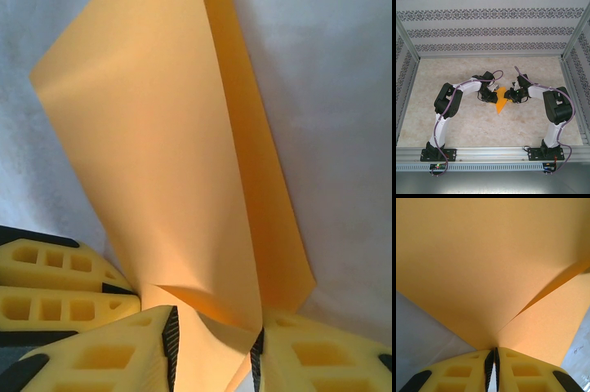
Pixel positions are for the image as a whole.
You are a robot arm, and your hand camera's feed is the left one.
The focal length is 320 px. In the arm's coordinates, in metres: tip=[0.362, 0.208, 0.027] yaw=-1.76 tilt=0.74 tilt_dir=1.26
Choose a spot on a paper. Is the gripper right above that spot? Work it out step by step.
Paper: at (171, 163)
Spot straight below the gripper: (239, 300)
Offset right in the picture ≈ -0.028 m
Offset up in the picture ≈ 0.040 m
Picture right, in the arm's axes = (cos(yaw), sin(yaw)) = (cos(-1.76), sin(-1.76)) = (-0.188, -0.982)
Picture up, in the arm's axes = (-sin(yaw), cos(yaw)) = (0.982, -0.188)
Move = offset right * picture right + offset up * picture up = -0.028 * (-0.188, -0.982) + 0.040 * (0.982, -0.188) = (0.045, 0.020) m
Target = tip + move = (0.362, 0.208) + (0.045, 0.020) = (0.407, 0.228) m
Distance to move = sqrt(0.045^2 + 0.020^2) = 0.049 m
Lined up (within 0.02 m)? 0.049 >= 0.02, so no
